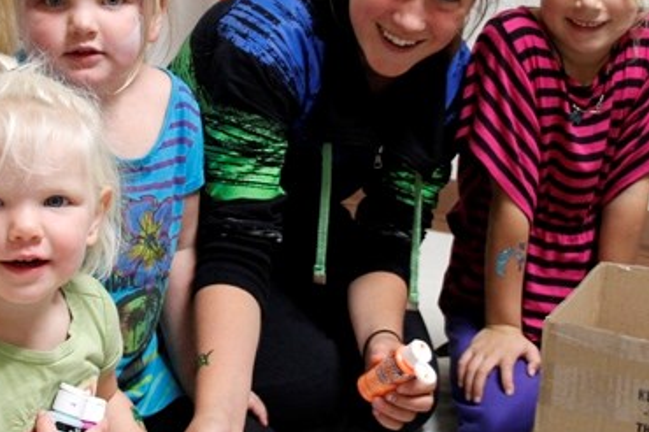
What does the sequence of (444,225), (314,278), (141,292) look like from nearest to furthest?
(141,292) → (314,278) → (444,225)

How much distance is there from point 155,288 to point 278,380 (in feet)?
0.77

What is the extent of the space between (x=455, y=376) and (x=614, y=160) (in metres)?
0.37

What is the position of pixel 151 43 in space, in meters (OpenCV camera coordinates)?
(-0.21, -0.21, 1.43)

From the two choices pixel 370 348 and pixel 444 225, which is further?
pixel 444 225

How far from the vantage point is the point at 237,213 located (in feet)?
4.82

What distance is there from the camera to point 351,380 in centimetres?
161

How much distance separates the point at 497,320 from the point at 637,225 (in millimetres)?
229

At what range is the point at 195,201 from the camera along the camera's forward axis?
4.83 ft

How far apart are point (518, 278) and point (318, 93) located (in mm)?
370

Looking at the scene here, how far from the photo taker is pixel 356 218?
169cm

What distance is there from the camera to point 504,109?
1563 millimetres

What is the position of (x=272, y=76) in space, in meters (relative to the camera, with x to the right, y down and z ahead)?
(-0.07, -0.18, 1.47)

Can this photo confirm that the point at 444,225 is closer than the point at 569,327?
No

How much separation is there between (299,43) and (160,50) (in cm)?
133

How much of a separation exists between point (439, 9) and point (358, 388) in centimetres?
49

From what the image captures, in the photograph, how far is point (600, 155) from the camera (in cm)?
160

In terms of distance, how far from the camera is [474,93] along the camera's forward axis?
1.60 meters

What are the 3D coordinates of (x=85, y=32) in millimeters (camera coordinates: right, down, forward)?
(-271, -207, 1303)

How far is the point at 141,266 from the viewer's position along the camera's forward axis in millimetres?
1368

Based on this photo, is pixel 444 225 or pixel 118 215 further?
pixel 444 225

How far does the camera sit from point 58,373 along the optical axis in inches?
42.3

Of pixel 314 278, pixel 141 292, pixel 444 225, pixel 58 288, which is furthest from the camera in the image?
pixel 444 225
